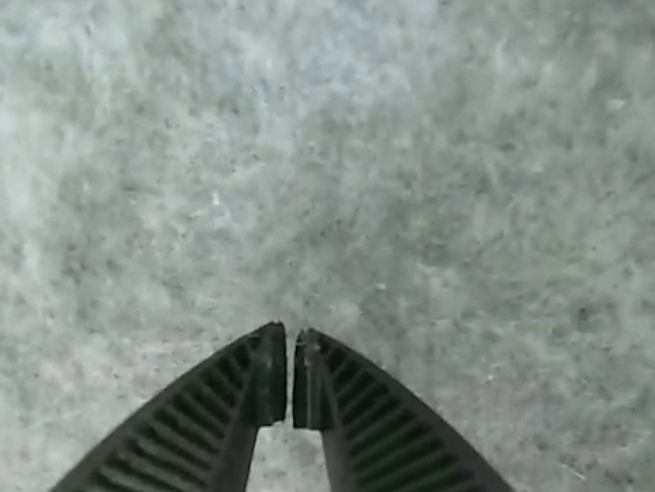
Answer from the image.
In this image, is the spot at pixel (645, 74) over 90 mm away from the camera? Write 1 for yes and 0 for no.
1
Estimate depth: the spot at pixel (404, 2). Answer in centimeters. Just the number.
12.4
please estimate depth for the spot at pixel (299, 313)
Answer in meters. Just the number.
0.131
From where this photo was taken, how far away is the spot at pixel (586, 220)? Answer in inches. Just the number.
5.1
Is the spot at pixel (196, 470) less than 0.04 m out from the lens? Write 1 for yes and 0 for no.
0
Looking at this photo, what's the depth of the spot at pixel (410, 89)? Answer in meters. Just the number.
0.126
